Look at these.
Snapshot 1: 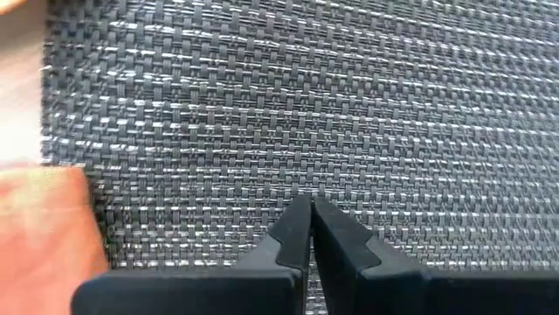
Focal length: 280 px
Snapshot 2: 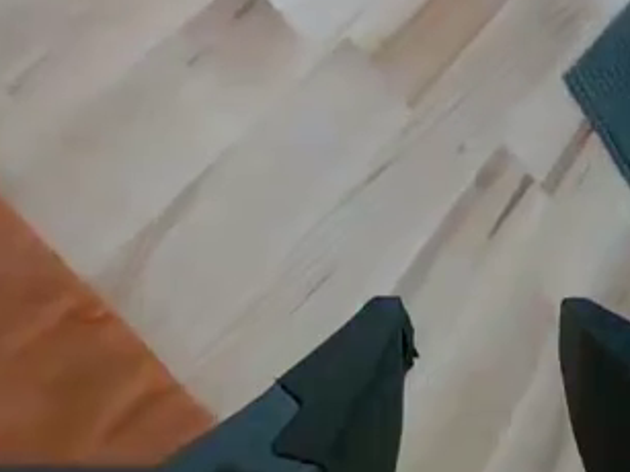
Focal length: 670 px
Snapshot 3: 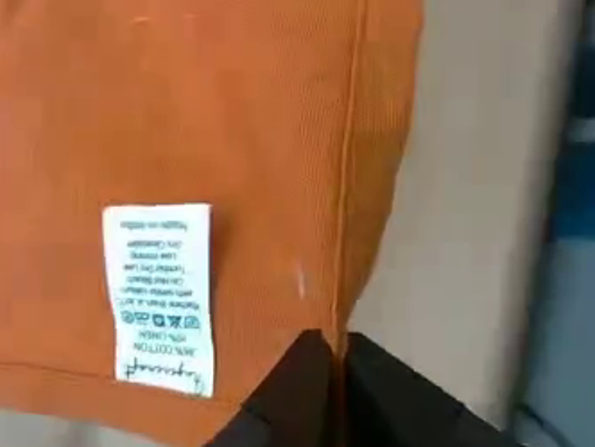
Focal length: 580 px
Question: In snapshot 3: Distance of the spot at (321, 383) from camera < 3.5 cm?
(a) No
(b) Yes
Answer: a

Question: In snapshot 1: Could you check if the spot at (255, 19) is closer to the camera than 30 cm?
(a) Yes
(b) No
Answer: a

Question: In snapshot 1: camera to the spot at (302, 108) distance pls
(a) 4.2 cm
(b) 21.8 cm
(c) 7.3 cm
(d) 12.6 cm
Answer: d

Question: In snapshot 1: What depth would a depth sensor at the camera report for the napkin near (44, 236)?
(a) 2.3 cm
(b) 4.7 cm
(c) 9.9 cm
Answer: c

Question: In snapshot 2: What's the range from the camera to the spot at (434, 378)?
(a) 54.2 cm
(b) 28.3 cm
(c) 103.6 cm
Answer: b

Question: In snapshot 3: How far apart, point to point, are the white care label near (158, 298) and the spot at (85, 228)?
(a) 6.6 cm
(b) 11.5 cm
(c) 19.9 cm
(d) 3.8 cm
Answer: d

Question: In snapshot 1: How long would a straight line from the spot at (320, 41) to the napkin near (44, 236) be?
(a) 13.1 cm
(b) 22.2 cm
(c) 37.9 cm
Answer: a

